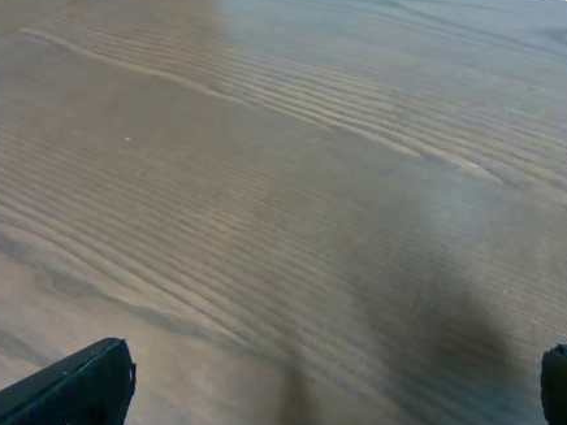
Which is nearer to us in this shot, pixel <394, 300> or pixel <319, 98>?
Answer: Pixel <394, 300>.
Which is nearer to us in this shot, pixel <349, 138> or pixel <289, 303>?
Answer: Pixel <289, 303>.
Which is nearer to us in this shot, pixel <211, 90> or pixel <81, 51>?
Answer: Pixel <211, 90>.
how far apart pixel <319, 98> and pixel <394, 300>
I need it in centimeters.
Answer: 20.3 cm.
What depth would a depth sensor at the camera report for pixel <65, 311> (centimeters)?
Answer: 25.4 cm.
